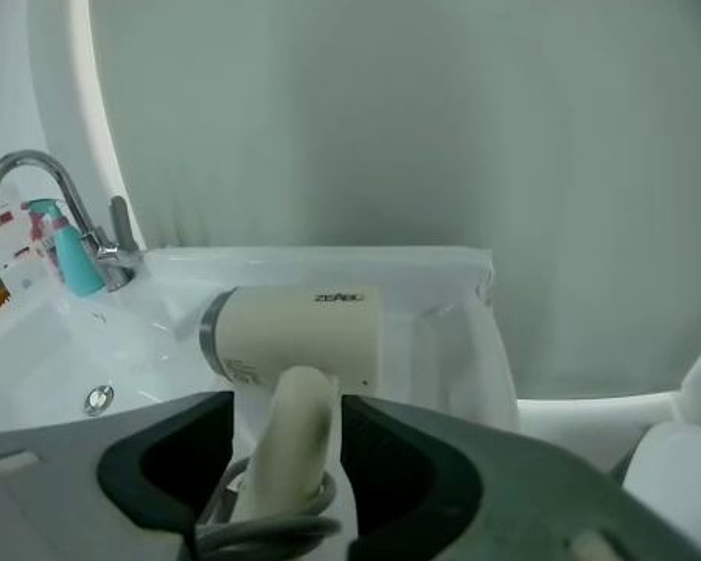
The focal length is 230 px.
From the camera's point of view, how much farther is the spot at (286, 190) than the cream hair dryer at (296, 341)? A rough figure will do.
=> 9 inches.
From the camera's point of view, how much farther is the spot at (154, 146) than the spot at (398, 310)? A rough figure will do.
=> 4 inches.
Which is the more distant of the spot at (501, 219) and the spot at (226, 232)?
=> The spot at (226, 232).
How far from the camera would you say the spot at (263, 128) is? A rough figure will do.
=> 12 inches.
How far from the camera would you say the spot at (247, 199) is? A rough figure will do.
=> 14 inches.
